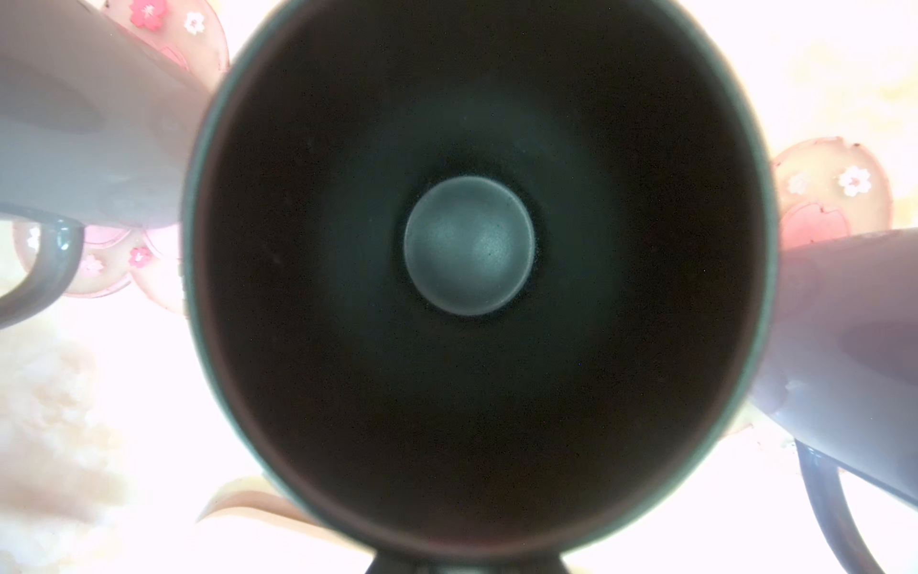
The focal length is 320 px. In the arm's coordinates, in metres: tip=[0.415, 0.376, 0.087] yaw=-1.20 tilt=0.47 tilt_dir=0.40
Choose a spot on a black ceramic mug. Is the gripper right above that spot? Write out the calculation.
Black ceramic mug: pixel (482, 252)
Where the gripper would land: (463, 384)
Error right in the picture ~ 0.007 m
Error up in the picture ~ 0.062 m
Picture right, in the arm's axes = (cos(yaw), sin(yaw)) = (cos(-1.20), sin(-1.20)) = (0.362, -0.932)
Picture up, in the arm's axes = (-sin(yaw), cos(yaw)) = (0.932, 0.362)
Move = error right * picture right + error up * picture up = 0.007 * (0.362, -0.932) + 0.062 * (0.932, 0.362) = (0.060, 0.016) m
Goal = tip + move = (0.415, 0.376) + (0.060, 0.016) = (0.475, 0.392) m
Length of the move = sqrt(0.060**2 + 0.016**2) = 0.062 m
Lined up (within 0.02 m)? 0.062 >= 0.02, so no
